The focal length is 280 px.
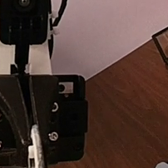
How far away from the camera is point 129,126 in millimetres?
534

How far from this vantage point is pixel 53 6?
0.712 metres

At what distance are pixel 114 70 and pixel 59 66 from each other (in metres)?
0.153

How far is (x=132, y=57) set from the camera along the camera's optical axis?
29.44 inches

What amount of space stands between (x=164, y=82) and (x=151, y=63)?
0.098 m

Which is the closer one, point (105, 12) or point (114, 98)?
point (114, 98)

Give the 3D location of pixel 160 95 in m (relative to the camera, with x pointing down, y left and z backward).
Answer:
(0.025, -0.155, -0.565)

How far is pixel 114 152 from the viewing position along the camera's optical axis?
49.4 centimetres

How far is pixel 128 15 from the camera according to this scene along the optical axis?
2.587 ft

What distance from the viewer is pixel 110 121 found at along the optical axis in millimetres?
575

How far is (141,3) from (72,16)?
213 mm

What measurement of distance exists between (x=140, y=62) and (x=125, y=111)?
0.184 meters

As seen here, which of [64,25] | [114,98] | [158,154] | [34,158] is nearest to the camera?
[34,158]

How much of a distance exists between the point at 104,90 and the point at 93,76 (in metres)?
0.092

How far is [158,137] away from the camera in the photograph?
473 millimetres

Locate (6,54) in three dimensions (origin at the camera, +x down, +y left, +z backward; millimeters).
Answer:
(-23, 62, -218)

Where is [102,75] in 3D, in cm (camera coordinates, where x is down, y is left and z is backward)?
(-2.3, -4.9, -74.4)

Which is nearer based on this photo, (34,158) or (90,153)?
(34,158)

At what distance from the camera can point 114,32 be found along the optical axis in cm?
79.1

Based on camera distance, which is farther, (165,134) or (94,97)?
(94,97)

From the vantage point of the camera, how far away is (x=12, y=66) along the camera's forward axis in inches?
8.67

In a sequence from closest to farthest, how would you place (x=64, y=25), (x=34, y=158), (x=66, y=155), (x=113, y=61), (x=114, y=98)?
(x=34, y=158) → (x=66, y=155) → (x=114, y=98) → (x=64, y=25) → (x=113, y=61)

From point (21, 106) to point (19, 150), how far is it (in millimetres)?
32
